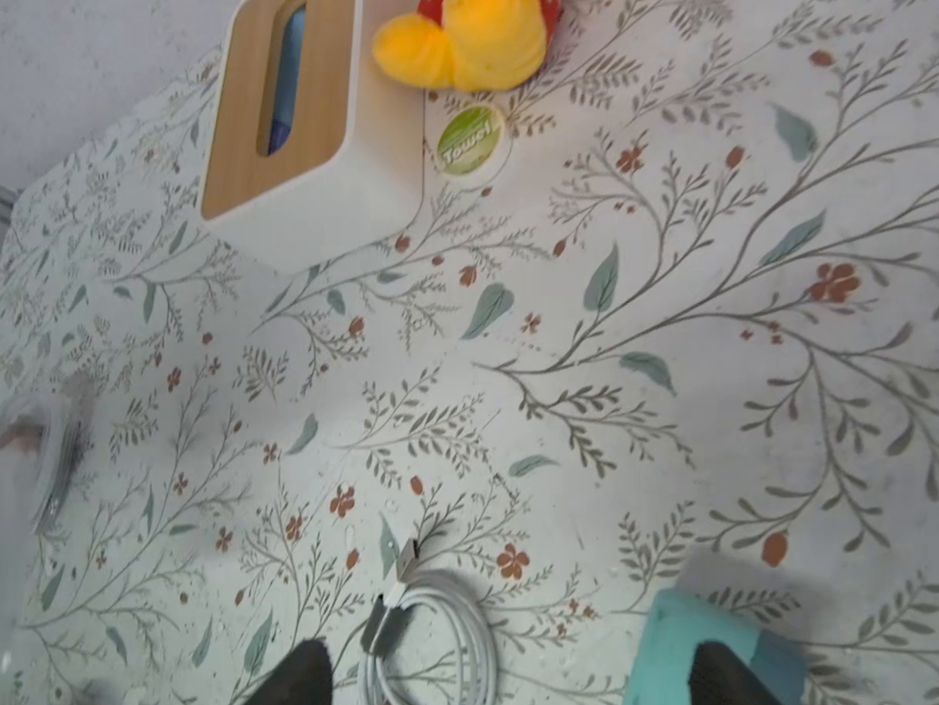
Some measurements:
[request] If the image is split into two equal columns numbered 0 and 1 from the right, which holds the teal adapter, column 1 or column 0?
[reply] column 0
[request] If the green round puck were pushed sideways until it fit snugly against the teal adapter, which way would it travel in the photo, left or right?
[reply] right
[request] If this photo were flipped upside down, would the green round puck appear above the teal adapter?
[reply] no
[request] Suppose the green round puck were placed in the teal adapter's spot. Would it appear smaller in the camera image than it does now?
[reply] no
